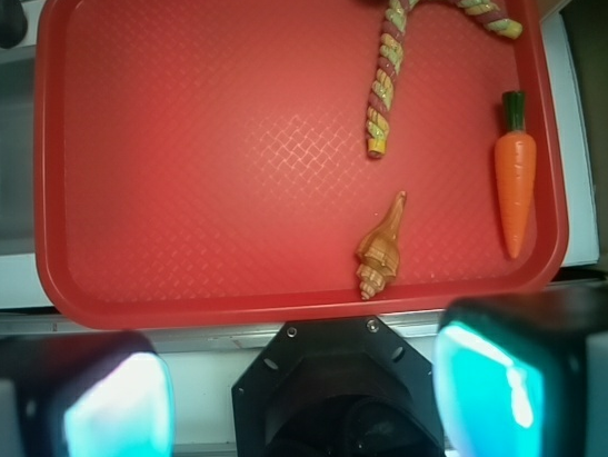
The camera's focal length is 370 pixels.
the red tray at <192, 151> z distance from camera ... 29.7 cm
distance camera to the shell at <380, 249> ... 26.3 cm
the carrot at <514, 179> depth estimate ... 27.5 cm
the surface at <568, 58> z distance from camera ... 30.4 cm
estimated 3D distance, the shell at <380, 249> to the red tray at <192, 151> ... 16.8 cm
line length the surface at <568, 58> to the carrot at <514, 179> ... 14.0 cm
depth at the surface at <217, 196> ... 29.5 cm
